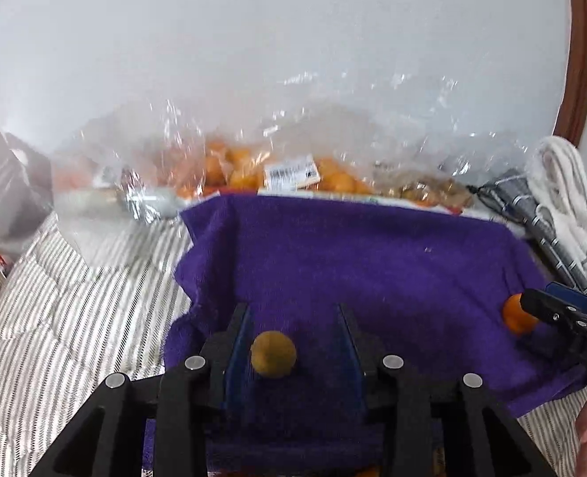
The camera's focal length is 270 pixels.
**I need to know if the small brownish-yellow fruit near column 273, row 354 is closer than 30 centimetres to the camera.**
Yes.

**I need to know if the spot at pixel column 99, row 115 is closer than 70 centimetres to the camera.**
Yes.

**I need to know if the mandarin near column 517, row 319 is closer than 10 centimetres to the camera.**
No.

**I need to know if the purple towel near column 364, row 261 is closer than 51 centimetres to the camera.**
Yes.

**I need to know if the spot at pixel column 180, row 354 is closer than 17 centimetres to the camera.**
Yes.

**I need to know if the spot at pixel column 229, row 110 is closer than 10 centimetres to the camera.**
No.

